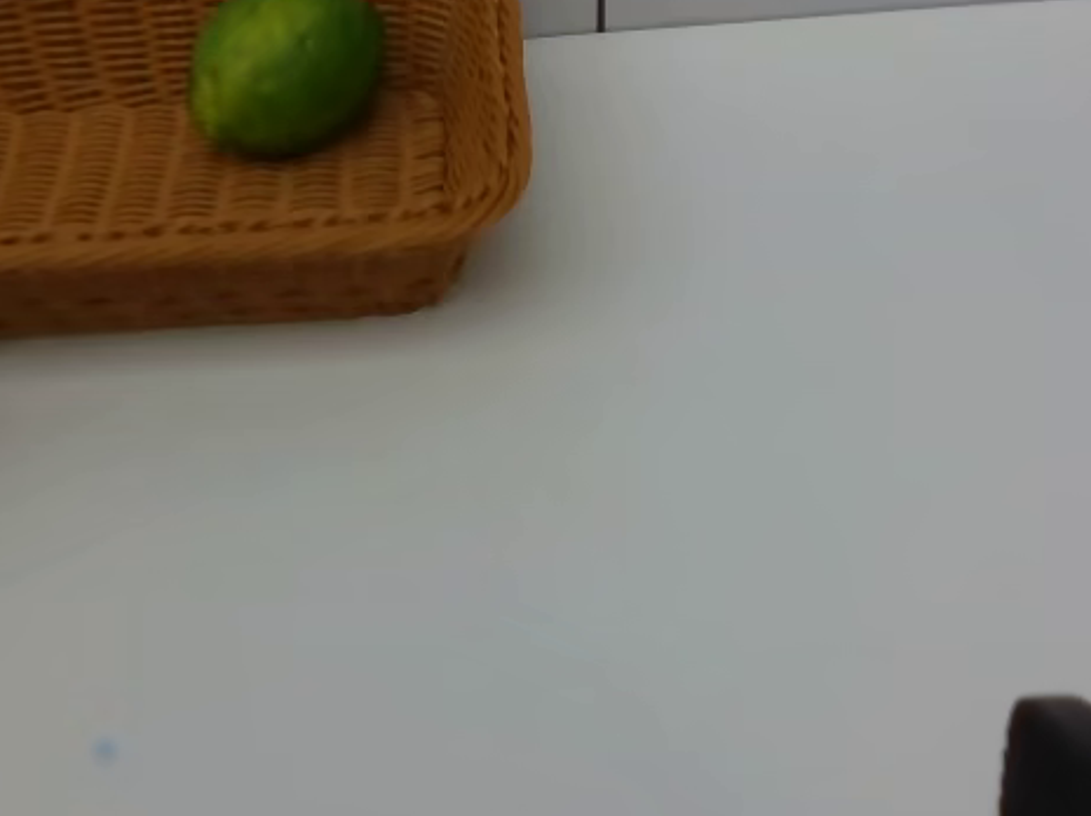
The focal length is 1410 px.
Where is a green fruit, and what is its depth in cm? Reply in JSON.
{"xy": [289, 52], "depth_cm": 57.8}
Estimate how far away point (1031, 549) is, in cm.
45.4
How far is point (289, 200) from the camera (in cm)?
60.1
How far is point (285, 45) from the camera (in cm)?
57.8
